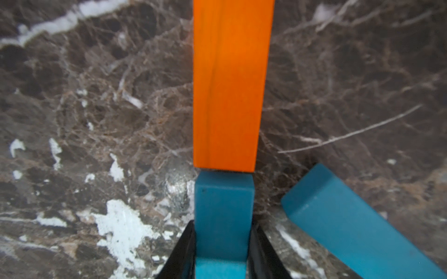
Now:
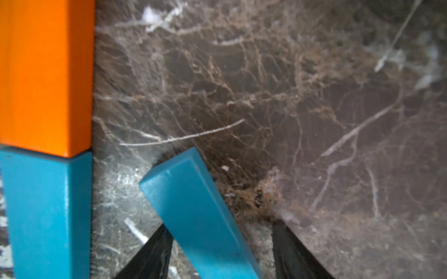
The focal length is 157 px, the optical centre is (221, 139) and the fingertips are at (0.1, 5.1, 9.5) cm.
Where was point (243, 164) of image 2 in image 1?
[415, 154]
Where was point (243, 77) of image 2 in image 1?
[426, 56]
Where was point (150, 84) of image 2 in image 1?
[315, 86]
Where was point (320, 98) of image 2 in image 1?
out of view
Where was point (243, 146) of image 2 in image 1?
[416, 135]
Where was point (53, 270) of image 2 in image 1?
out of view
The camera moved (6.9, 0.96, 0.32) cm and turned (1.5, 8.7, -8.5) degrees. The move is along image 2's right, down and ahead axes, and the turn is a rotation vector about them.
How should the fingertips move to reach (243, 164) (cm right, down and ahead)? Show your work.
In image 1: (415, 154)
Lens distortion: small
With the camera's turn undone = (415, 154) rotated by (-1.5, -8.7, 8.5) degrees = (361, 178)
Disparity in x = 361 - 243 = 118 px
Pixels from centre = 361 - 221 = 140 px
Depth = (focal length * move right - pixels from centre * move ahead) / disparity = (157 * 6.9 - 140 * 0.32) / 118 = (1083.3 - 44.8) / 118 = 1038.5 / 118 = 8.8 cm
Right of the camera = (x - centre x) * depth / focal length = (243 - 221) * 8.8 / 157 = 1.2 cm
Down from the camera = (y - centre y) * depth / focal length = (164 - 139) * 8.8 / 157 = 1.4 cm
Offset = (right, down, depth) - fingertips = (1.2, 1.4, 8.8) - (0.1, 5.1, 9.5) = (1.1, -3.7, -0.7) cm
Between the fingers? no
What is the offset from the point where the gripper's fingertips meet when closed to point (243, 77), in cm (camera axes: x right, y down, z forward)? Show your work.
In image 1: (426, 56)
Lens distortion: small
With the camera's turn undone = (426, 56) rotated by (-1.5, -8.7, 8.5) degrees = (378, 98)
Disparity in x = 378 - 243 = 135 px
Pixels from centre = 378 - 221 = 157 px
Depth = (focal length * move right - pixels from centre * move ahead) / disparity = (157 * 6.9 - 157 * 0.32) / 135 = (1083.3 - 50.24) / 135 = 1033.06 / 135 = 7.7 cm
Right of the camera ~ 1.1 cm
Down from the camera ~ -2.8 cm
Offset = (right, down, depth) - fingertips = (1.1, -2.8, 7.7) - (0.1, 5.1, 9.5) = (1.0, -7.9, -1.8) cm
Between the fingers? no
